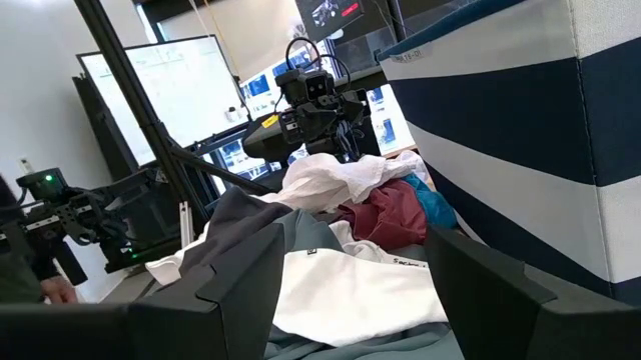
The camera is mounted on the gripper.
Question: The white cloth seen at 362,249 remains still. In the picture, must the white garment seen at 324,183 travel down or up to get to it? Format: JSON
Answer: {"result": "down"}

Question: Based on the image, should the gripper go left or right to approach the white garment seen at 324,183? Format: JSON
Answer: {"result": "left"}

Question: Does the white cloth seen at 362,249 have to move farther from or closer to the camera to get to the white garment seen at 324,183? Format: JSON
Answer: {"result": "farther"}

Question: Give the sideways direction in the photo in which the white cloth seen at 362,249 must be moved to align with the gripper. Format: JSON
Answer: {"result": "left"}

